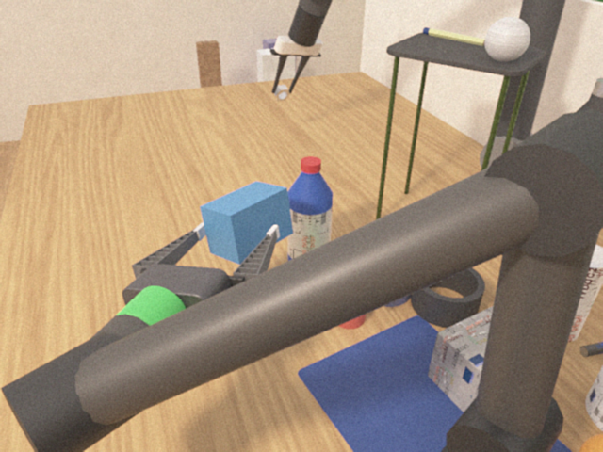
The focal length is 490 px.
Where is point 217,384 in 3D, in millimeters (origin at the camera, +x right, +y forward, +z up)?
(-101, 586, -191)

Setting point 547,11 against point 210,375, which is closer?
point 210,375

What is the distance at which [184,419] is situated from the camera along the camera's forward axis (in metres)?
0.546

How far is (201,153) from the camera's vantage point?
1.122 metres

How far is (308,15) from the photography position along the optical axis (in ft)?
3.117

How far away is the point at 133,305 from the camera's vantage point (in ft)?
1.372

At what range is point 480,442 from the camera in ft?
1.274

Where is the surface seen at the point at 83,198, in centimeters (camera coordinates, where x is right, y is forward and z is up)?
(-42.4, 94.6, 5.4)

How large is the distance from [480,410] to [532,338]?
9.8cm

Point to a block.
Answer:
(246, 219)

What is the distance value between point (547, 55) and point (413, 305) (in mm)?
465

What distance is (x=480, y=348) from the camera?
538 millimetres

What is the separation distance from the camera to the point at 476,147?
1166mm

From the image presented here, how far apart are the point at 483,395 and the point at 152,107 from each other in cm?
121.7

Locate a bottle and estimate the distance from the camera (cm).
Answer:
[309, 209], 70.4 cm

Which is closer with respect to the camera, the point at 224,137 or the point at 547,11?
the point at 547,11

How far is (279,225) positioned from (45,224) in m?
0.494

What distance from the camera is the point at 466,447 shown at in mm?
403

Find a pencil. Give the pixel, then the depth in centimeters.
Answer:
(454, 36), 76.7 centimeters

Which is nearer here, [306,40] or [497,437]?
[497,437]
